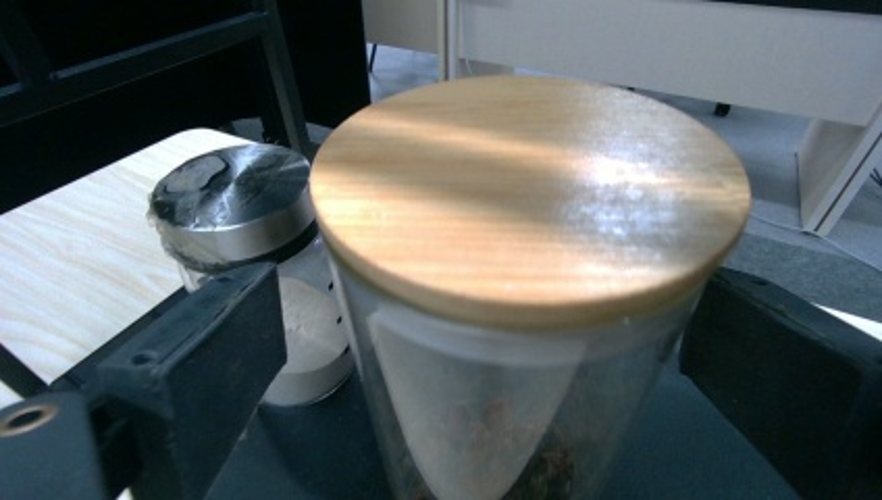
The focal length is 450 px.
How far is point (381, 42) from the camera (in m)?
1.632
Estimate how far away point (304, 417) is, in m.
0.208
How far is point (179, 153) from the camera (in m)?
0.418
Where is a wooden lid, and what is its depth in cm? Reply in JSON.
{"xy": [531, 201], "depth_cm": 6.3}
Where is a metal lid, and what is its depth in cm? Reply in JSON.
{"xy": [231, 205], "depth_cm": 14.9}
